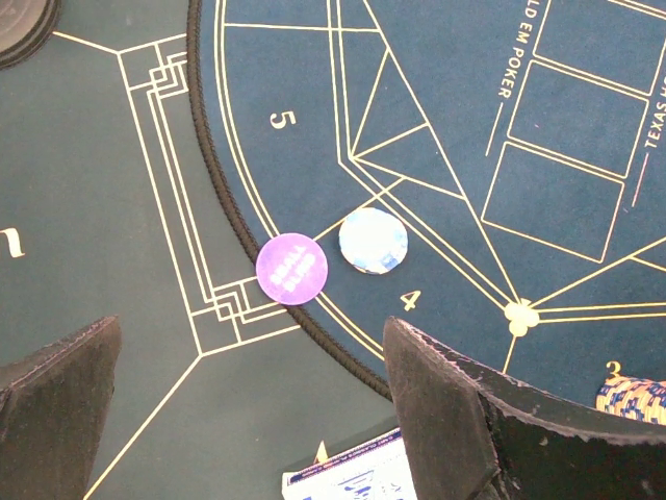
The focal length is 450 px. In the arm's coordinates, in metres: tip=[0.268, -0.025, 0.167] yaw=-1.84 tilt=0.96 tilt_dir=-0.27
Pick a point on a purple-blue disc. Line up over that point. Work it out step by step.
Purple-blue disc: at (291, 260)
Spot straight below the gripper: (261, 316)
Error right in the picture ≈ 0.020 m
Error up in the picture ≈ 0.037 m
Picture right, in the arm's axes = (cos(yaw), sin(yaw)) = (cos(-1.84), sin(-1.84)) = (-0.266, -0.964)
Picture up, in the arm's axes = (-sin(yaw), cos(yaw)) = (0.964, -0.266)
Move = error right · picture right + error up · picture up = 0.020 · (-0.266, -0.964) + 0.037 · (0.964, -0.266) = (0.030, -0.029) m
New position = tip + move = (0.268, -0.025) + (0.030, -0.029) = (0.298, -0.054) m
Distance to move = √(0.030² + (-0.029)²) = 0.042 m
Lined up before the move (within 0.02 m)? 0.042 ≥ 0.02, so no
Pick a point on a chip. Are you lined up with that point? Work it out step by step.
Chip: at (374, 244)
Spot straight below the gripper: (261, 316)
Error right in the picture ≈ 0.073 m
Error up in the picture ≈ 0.047 m
Picture right, in the arm's axes = (cos(yaw), sin(yaw)) = (cos(-1.84), sin(-1.84)) = (-0.266, -0.964)
Picture up, in the arm's axes = (-sin(yaw), cos(yaw)) = (0.964, -0.266)
Move = error right · picture right + error up · picture up = 0.073 · (-0.266, -0.964) + 0.047 · (0.964, -0.266) = (0.026, -0.083) m
New position = tip + move = (0.268, -0.025) + (0.026, -0.083) = (0.294, -0.108) m
Distance to move = √(0.026² + (-0.083)²) = 0.087 m
Lined up (within 0.02 m)? 0.087 ≥ 0.02, so no
